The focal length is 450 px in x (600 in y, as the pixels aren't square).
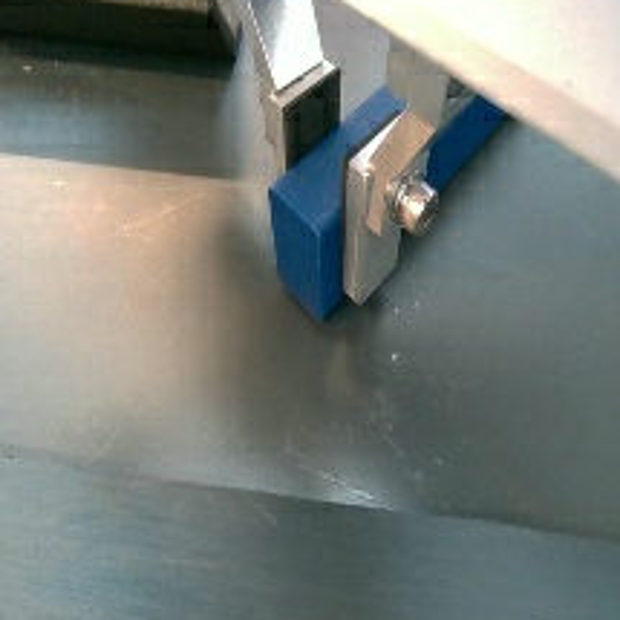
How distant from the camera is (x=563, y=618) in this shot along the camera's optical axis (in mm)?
93

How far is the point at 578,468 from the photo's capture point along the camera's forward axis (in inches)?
5.19

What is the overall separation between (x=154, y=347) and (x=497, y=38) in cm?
11.8

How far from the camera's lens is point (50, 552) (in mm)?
94

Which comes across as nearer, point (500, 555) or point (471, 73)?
point (471, 73)

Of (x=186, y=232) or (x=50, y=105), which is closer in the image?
(x=186, y=232)

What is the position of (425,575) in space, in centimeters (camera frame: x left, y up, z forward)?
(-2.6, -4.4, 9.8)

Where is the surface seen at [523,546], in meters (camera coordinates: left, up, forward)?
(-0.051, -0.043, 0.105)

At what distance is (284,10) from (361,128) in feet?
0.113

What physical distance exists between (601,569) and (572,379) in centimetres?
5.2

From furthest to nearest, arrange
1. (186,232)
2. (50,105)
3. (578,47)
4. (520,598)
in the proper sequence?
1. (50,105)
2. (186,232)
3. (520,598)
4. (578,47)

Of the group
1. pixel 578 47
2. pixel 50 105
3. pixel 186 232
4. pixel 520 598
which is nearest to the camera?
pixel 578 47

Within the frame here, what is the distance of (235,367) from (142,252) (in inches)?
1.94

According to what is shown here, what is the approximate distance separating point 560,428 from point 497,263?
0.048m

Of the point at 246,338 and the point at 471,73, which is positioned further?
the point at 246,338

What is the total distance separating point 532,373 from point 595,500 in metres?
0.033

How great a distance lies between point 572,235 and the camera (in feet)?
0.551

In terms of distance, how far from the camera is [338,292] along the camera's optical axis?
0.474 feet

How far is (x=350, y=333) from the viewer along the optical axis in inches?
5.89

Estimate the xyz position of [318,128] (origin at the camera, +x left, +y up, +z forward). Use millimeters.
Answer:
(-3, 41, 136)

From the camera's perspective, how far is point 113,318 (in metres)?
0.150

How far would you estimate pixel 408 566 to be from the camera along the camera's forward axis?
99mm

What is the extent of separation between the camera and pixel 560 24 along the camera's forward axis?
6.4cm
